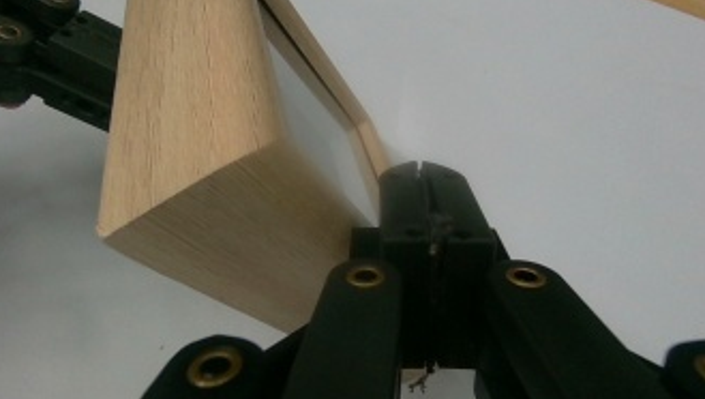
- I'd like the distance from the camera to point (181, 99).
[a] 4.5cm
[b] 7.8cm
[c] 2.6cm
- [b]
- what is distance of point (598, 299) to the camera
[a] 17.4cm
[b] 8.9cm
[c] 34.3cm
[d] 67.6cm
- [a]
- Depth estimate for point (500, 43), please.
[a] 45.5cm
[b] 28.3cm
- [b]
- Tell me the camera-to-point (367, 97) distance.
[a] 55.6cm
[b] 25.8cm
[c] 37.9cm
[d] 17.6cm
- [b]
